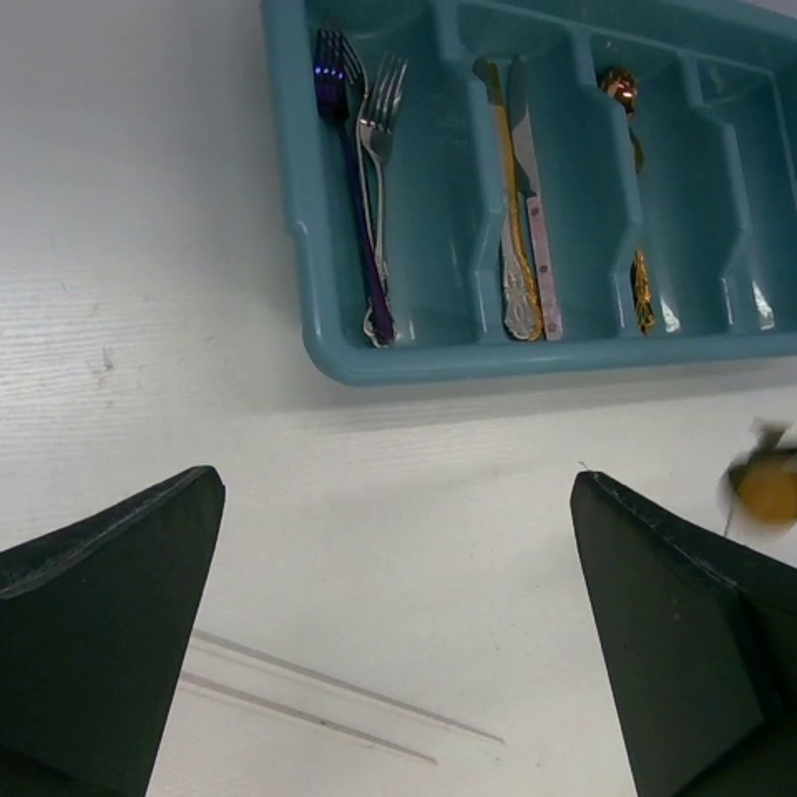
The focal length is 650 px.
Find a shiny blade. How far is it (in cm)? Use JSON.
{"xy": [518, 90], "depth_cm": 51.4}
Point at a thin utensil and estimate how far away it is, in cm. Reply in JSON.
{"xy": [334, 62], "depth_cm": 43.7}
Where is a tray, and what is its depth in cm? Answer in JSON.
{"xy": [744, 215], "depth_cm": 51.7}
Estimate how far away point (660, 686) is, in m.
0.10
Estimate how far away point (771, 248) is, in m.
0.61
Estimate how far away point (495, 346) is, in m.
0.38
